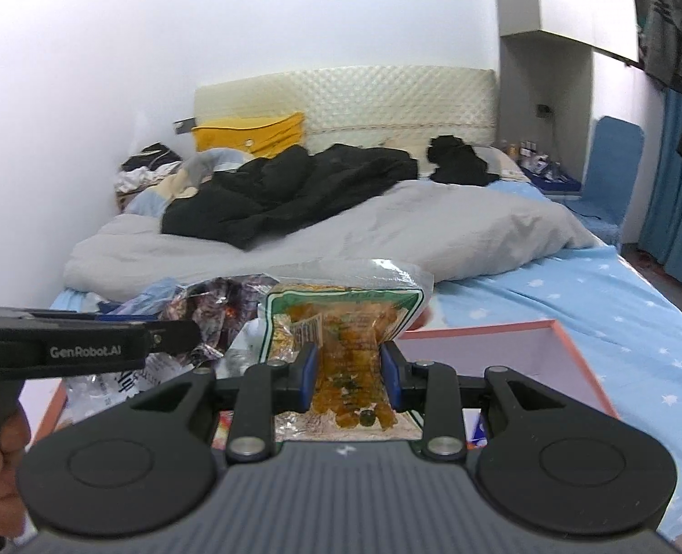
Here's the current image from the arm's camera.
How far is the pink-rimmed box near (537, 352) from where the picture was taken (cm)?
44.7 cm.
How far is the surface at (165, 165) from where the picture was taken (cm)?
174.7 cm.
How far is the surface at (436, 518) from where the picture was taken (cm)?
3.9 cm.
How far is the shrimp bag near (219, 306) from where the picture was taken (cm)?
19.6 cm.
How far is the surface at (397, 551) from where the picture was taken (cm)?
3.4 cm.
